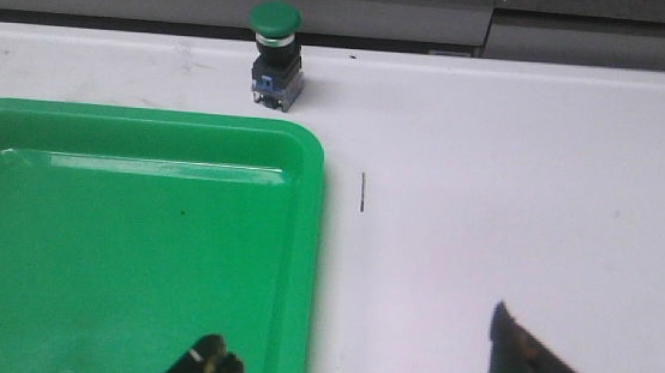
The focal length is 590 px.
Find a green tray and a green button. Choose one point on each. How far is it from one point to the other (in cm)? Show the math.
Green tray: at (136, 232), depth ≈ 39.1 cm
Green button: at (275, 19), depth ≈ 42.5 cm
Offset across the image ≈ 17.4 cm
Depth offset = 42.5 - 39.1 = 3.4 cm
Straight-line distance = √(offset across the image² + depth offset²) = √(17.4² + 3.4²) = 17.7 cm
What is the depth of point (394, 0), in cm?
48.6
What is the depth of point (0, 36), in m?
0.506
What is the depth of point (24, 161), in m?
0.422
